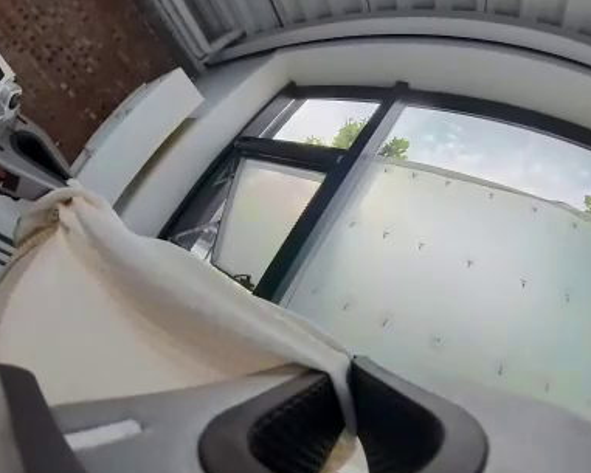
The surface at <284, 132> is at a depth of 1559 millimetres.
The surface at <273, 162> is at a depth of 1384 millimetres.
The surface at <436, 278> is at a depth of 702 millimetres.
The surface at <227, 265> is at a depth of 1374 millimetres.
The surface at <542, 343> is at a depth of 435 millimetres.
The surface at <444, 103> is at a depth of 1015 millimetres.
